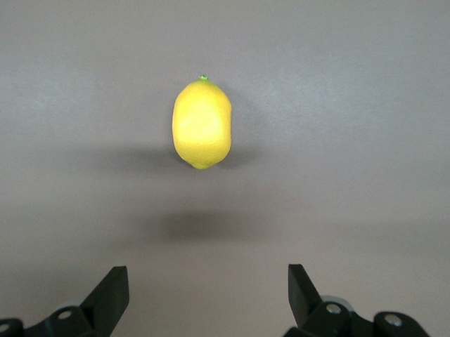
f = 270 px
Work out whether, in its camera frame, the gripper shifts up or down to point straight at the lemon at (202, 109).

up

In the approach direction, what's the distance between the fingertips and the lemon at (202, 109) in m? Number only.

0.089

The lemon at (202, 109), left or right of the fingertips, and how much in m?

left: 0.010

